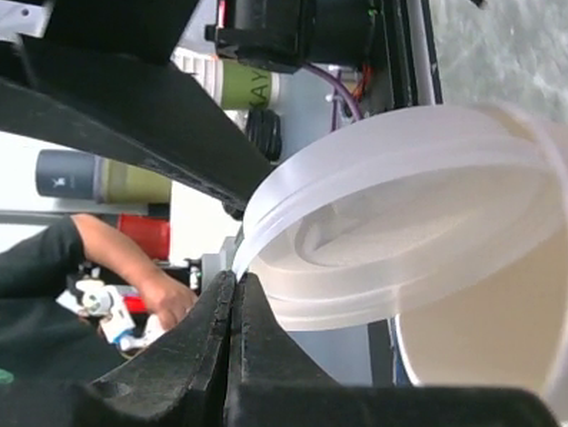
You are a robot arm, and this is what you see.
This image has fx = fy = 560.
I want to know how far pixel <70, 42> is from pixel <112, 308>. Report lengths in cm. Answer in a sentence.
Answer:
That's roughly 103.4 centimetres.
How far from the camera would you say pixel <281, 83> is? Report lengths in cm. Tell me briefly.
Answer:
Looks like 91.5 centimetres.
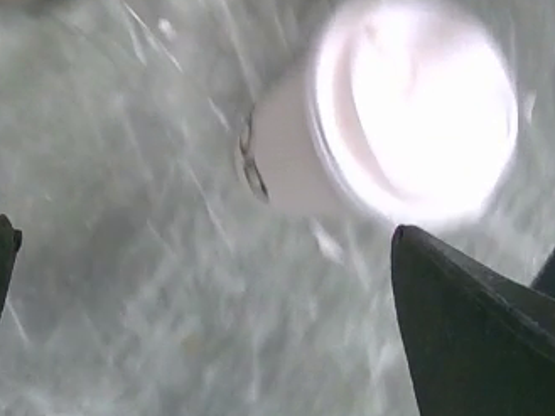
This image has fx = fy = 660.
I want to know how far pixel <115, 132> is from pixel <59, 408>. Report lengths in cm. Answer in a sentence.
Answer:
That's roughly 12.7 centimetres.
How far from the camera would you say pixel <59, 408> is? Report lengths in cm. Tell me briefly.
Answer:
Looks like 28.5 centimetres.
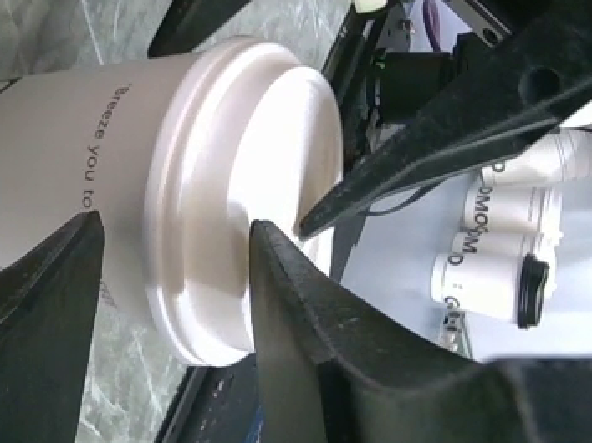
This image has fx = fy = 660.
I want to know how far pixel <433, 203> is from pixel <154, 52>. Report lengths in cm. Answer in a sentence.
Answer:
That's roughly 69.2 centimetres.
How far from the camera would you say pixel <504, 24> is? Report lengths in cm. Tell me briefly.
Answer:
Looks like 19.9 centimetres.
